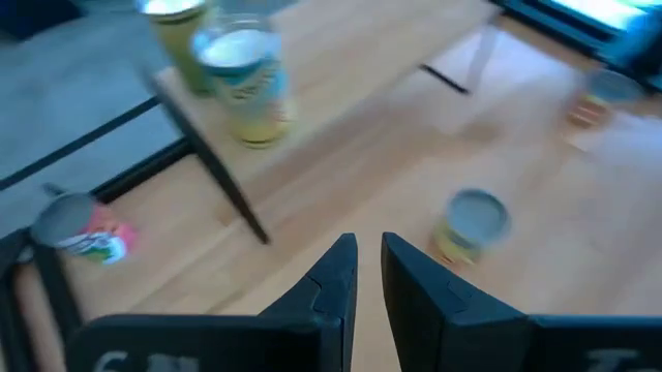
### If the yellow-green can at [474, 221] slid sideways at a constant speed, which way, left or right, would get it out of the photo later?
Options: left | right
left

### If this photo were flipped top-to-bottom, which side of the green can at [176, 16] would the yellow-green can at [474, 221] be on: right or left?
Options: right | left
right

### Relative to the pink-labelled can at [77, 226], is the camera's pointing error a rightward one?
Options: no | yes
yes

